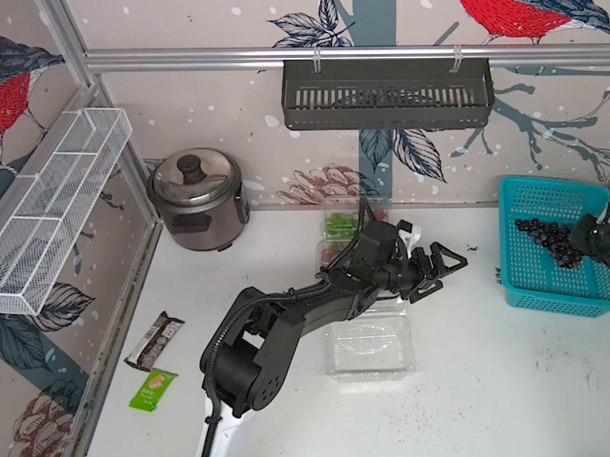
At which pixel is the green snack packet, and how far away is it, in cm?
(147, 396), 90.6 cm
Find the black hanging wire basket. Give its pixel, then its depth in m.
(319, 94), 0.957 m
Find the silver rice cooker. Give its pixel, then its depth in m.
(200, 196), 1.014 m
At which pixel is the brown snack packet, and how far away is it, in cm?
(153, 343), 97.2 cm
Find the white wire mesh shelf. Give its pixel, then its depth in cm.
(84, 150), 91.2 cm
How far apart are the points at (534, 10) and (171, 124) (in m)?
0.81
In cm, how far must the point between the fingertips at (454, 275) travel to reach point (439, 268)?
10.7
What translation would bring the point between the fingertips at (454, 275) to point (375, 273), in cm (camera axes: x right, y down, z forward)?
-15.9, -1.2, -12.4
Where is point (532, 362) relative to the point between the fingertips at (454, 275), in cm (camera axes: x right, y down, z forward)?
16.5, 17.7, 2.8
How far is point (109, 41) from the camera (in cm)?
95.7
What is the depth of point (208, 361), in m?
0.58
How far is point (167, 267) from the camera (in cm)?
113.0
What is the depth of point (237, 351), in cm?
57.9
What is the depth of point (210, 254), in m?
1.14
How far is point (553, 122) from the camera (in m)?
1.10
